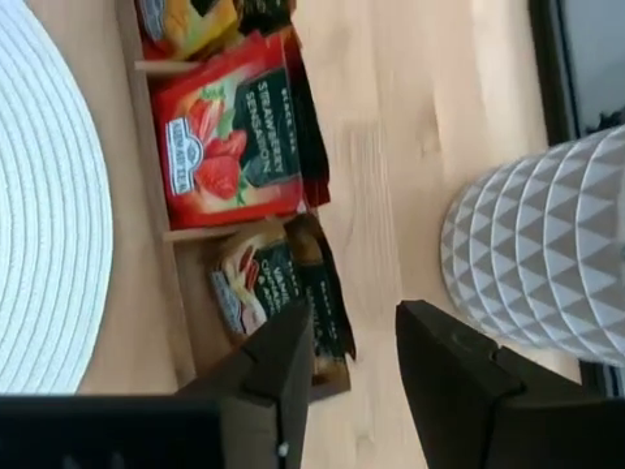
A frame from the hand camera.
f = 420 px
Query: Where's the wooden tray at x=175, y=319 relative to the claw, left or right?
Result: Left.
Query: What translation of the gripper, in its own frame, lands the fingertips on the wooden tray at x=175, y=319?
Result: Left 3.3 inches; down 2.4 inches; forward 3.7 inches.
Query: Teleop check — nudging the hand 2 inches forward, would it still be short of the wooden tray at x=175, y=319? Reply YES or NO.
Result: YES
